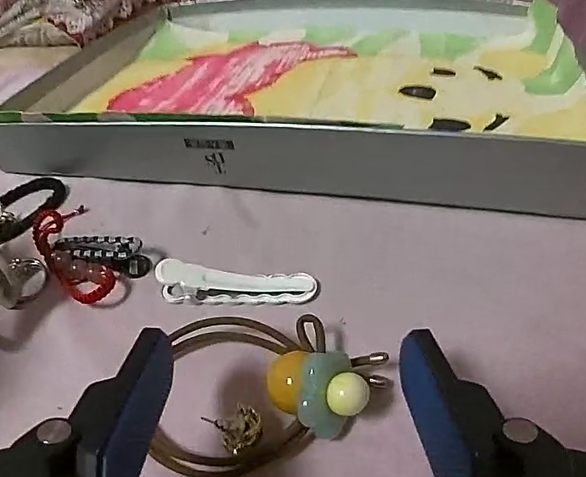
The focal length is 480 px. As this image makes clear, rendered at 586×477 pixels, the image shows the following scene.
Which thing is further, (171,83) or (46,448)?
(171,83)

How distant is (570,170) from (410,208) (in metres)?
0.068

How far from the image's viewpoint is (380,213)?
0.632ft

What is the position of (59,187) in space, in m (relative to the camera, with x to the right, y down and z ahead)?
(-0.125, -0.026, 0.232)

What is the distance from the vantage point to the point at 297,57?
1.092ft

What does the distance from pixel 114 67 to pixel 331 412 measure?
1.129ft

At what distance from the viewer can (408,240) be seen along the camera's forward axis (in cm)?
18.0

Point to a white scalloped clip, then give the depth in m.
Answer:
[236,284], 0.166 m

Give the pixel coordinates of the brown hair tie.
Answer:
(209,407)

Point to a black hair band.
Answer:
(24,206)

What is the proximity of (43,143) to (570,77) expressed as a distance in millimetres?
309

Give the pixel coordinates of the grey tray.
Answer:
(317,168)

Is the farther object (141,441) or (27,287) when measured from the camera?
(27,287)

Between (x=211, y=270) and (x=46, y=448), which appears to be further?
(x=211, y=270)

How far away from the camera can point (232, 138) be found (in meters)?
0.191

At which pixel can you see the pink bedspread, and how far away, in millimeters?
[526, 299], 150 millimeters

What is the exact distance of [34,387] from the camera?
143 millimetres

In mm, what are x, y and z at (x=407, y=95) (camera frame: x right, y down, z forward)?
(68, -84, 266)

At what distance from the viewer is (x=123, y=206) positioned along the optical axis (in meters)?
0.217

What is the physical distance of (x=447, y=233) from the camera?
0.179 meters

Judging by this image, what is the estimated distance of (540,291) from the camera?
0.151 metres

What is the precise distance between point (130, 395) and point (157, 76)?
12.03 inches
